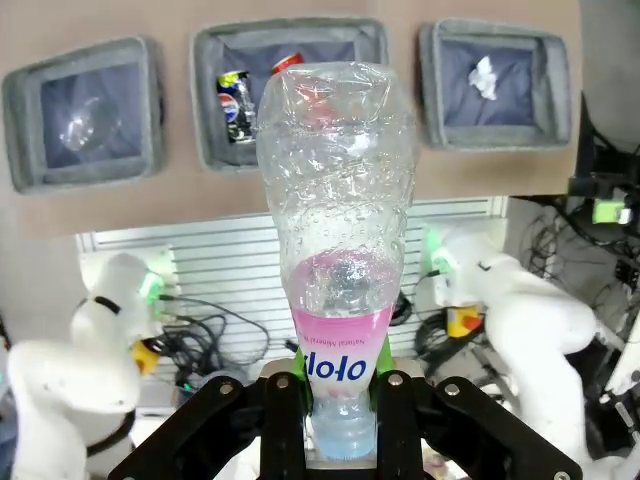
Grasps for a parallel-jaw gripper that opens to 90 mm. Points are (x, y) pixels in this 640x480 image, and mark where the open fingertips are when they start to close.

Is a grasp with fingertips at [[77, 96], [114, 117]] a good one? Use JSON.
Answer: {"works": false, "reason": "misses"}

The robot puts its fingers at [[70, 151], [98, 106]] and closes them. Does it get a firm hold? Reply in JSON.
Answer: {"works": true}

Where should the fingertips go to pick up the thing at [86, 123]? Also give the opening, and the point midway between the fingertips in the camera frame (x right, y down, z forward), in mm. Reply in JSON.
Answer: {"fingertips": [[81, 108], [90, 151]], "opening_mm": 69, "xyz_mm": [-354, -172, 439]}

